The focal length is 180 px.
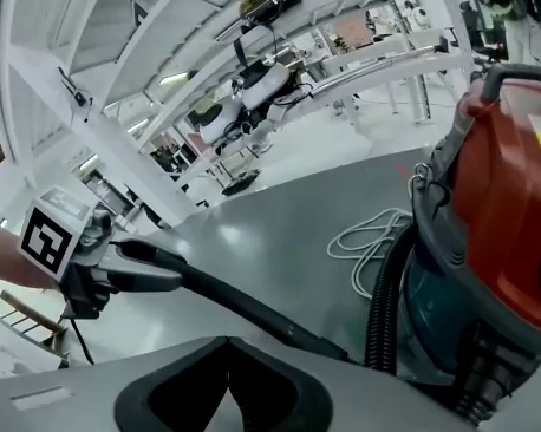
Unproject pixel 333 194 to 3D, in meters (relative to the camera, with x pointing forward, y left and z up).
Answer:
(0.816, -0.284, 0.101)

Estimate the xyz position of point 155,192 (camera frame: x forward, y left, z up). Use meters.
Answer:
(1.276, 0.928, 0.222)

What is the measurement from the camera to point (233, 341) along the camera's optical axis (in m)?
0.084

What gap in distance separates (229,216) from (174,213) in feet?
2.130

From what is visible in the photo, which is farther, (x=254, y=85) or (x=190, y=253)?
(x=190, y=253)

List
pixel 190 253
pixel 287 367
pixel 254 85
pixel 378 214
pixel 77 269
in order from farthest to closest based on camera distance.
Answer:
pixel 190 253
pixel 254 85
pixel 378 214
pixel 77 269
pixel 287 367

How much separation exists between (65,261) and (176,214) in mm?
1480

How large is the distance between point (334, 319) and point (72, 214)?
573mm

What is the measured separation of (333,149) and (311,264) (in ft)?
3.732

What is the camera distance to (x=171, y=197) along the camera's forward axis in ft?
4.598

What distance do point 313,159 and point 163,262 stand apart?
1425mm

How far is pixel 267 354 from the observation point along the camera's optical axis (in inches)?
2.87

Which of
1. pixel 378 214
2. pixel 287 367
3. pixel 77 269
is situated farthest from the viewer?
pixel 378 214

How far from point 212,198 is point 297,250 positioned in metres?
1.711

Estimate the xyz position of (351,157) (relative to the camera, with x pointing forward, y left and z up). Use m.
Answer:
(1.190, -0.543, 0.394)

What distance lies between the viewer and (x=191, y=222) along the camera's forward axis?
136.8 cm

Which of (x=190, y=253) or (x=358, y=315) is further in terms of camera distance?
(x=190, y=253)

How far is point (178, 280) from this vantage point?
177mm

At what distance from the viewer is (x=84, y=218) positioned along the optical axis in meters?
0.124

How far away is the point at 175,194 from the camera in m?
1.432

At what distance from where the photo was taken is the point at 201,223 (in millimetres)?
1263

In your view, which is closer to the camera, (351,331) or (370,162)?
(351,331)

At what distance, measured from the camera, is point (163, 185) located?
4.399 feet
